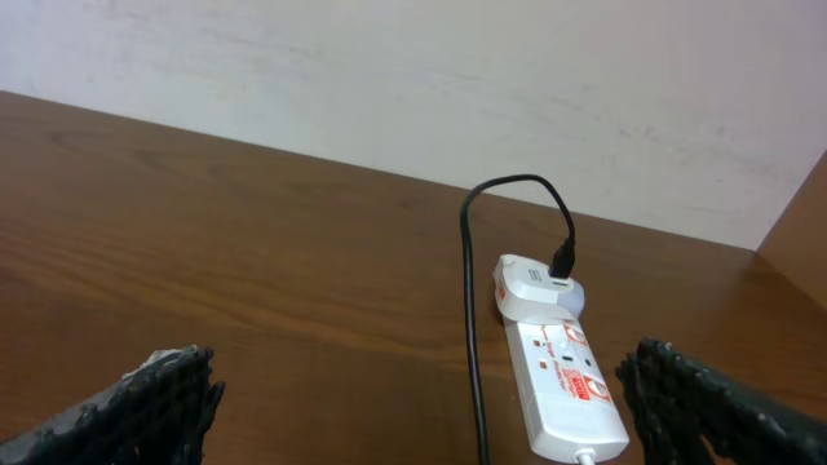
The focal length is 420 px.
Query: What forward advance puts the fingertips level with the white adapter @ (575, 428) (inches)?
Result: The axial distance from the jaws to the white adapter @ (575, 428) is 4.6 inches.
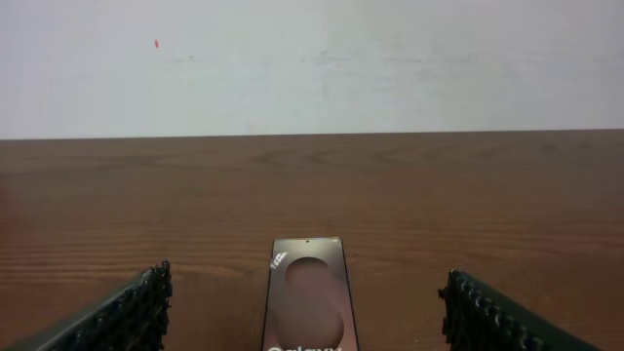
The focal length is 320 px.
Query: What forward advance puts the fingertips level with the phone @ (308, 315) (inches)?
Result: The axial distance from the jaws to the phone @ (308, 315) is 4.7 inches.
